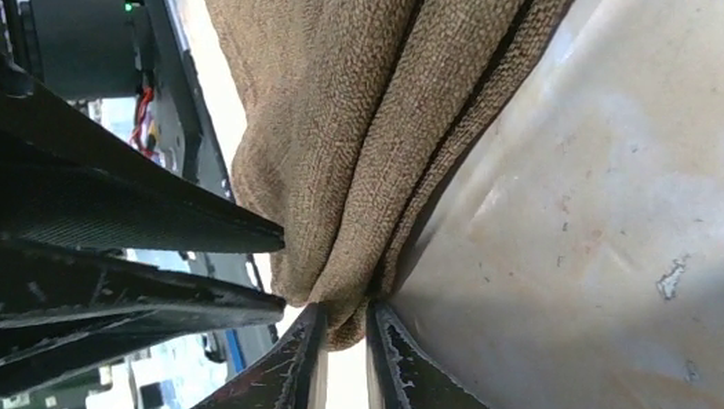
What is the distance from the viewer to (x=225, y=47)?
0.23 meters

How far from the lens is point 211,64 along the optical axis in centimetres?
26.9

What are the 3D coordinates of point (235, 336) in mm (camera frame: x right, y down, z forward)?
(-65, 68, 302)

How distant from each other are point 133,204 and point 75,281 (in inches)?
1.11

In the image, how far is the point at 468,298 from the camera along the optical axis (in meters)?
0.11

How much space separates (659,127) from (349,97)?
0.192 ft

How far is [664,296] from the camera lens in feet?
0.24

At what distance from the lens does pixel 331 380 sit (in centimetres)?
19.2

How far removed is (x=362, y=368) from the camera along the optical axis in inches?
6.68

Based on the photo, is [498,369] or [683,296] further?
[498,369]

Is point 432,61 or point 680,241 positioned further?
point 432,61

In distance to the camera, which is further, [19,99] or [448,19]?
[19,99]

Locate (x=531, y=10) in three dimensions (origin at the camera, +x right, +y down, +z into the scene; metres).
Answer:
(0.024, -0.027, 0.085)

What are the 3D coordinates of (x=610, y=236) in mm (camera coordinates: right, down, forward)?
(34, 4, 81)

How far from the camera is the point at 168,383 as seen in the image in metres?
0.60

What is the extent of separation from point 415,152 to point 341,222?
36 mm

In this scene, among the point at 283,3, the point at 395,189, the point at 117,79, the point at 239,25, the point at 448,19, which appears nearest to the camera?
the point at 448,19

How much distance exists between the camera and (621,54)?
0.07m

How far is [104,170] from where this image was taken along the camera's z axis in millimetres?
128

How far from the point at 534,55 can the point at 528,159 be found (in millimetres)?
16

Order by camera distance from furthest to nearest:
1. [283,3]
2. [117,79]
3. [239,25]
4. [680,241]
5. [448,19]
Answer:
[117,79]
[239,25]
[283,3]
[448,19]
[680,241]

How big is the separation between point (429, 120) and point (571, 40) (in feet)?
0.09

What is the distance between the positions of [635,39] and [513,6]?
1.9cm
